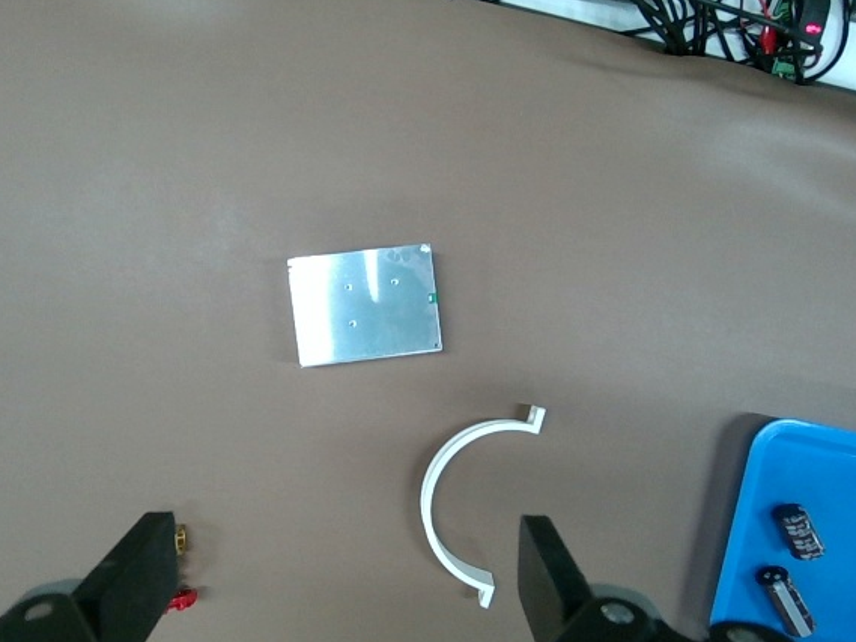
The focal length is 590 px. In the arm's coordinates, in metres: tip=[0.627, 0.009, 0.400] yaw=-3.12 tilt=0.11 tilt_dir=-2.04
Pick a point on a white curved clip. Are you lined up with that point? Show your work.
White curved clip: pixel (474, 576)
Spot straight below the gripper: (352, 394)
Gap right in the picture ≈ 0.114 m
Gap up in the picture ≈ -0.177 m
Picture right, in the arm's axes = (cos(yaw), sin(yaw)) = (cos(-3.12), sin(-3.12)) = (-1.000, -0.022)
Picture up, in the arm's axes = (-sin(yaw), cos(yaw)) = (0.022, -1.000)
Move = gap right × picture right + gap up × picture up = 0.114 × (-1.000, -0.022) + (-0.177) × (0.022, -1.000) = (-0.118, 0.174) m
New position = tip + move = (0.627, 0.009) + (-0.118, 0.174) = (0.509, 0.183) m
Distance to move = √((-0.118)² + 0.174²) = 0.210 m
Lined up (within 0.02 m)? 0.210 ≥ 0.02, so no
